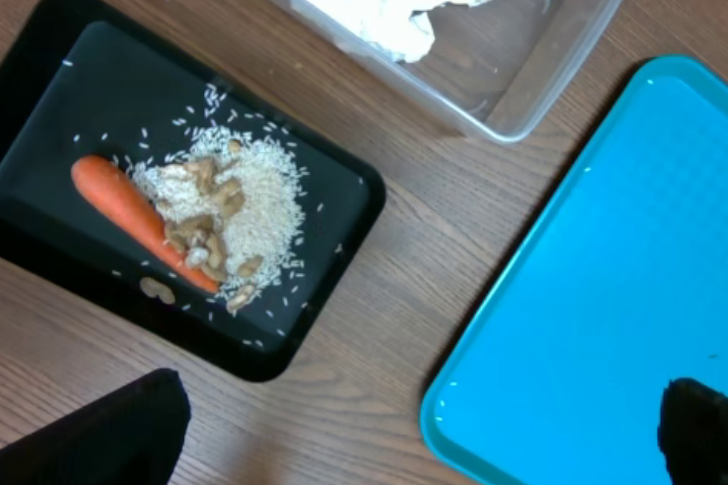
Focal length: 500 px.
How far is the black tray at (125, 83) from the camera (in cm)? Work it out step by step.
Physical size ≈ 19.8 cm
Edges: (91, 299), (225, 79)
Size in the image = √((225 - 91)² + (299 - 79)²) = 258 px
Distance = focal length · physical size / size in the image = 500 · 19.8 / 258 = 38.4 cm
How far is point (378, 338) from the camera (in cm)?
42.4
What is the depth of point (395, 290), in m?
0.423
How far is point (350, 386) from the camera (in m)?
0.424
